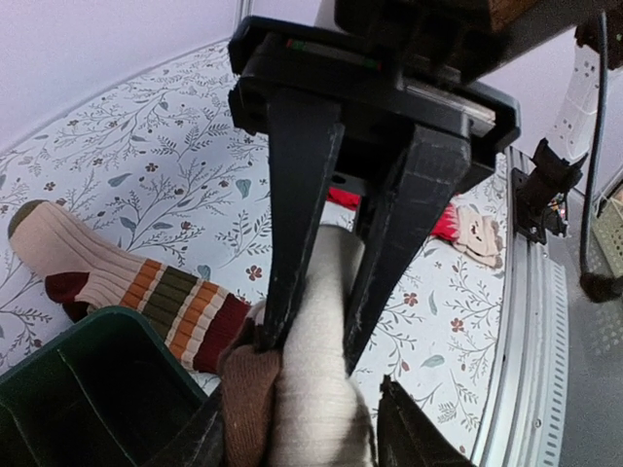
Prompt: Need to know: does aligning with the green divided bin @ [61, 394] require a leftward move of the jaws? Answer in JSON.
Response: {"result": true}

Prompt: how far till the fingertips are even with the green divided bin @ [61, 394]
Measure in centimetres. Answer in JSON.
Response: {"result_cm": 5.0}

